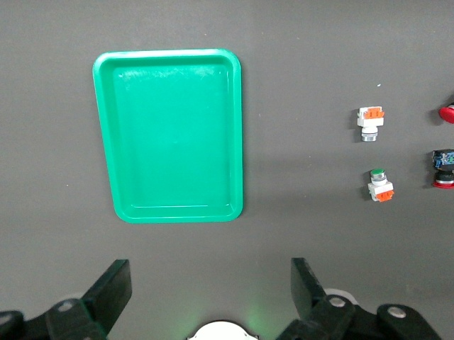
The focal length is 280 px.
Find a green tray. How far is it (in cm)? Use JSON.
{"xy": [170, 134], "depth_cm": 54.4}
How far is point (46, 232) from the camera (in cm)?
61.1
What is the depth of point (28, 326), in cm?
10.1
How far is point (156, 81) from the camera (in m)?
0.51
